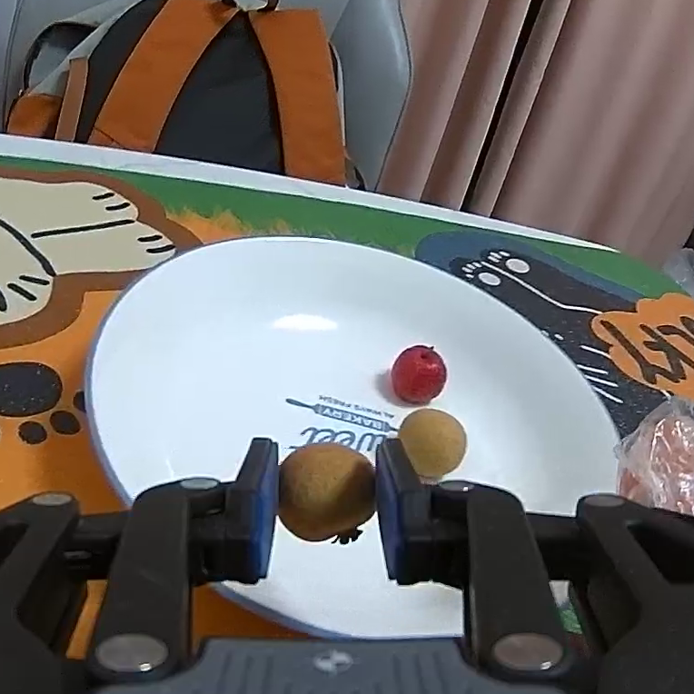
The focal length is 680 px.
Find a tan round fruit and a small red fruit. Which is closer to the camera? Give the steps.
Tan round fruit: at (329, 481), depth ≈ 13.5 cm
Small red fruit: at (420, 375), depth ≈ 29.1 cm
Depths: 13.5 < 29.1
Closer: tan round fruit
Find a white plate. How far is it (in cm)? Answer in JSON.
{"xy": [243, 338], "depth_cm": 28.8}
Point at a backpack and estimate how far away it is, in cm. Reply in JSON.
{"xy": [188, 75], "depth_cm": 65.9}
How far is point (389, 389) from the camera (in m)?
0.300
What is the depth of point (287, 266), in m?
0.311
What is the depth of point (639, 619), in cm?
6.3
